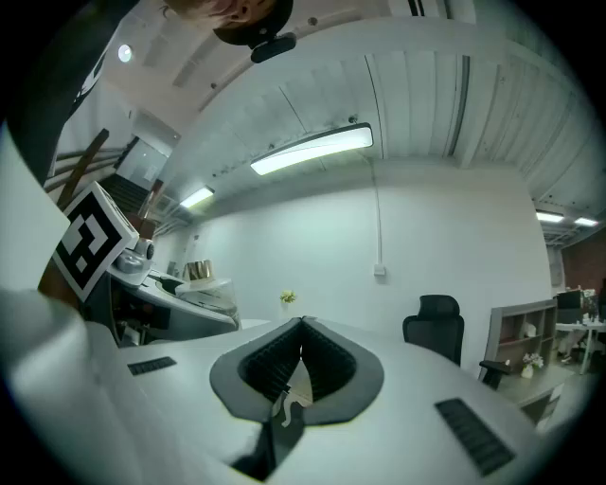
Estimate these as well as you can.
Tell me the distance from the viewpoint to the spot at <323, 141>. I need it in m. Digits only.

1.04

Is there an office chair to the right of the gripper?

Yes, a black office chair stands to the right, near the white wall.

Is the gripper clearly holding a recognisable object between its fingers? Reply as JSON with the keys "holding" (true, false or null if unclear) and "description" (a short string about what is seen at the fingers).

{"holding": null, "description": "a small pale, greyish shape is visible between the dark fingers, but it is unclear whether it is gripped"}

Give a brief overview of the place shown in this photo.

This is a fisheye view of an indoor office or workshop space with white walls and long ceiling lights. A dark two-fingered gripper is in the lower middle, with a black-and-white square marker and a cluttered work surface on the left. A black chair, a shelf unit and more desks are on the right.

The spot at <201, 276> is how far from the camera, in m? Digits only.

0.13

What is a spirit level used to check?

A spirit level is used to check whether a surface is perfectly horizontal or vertical.

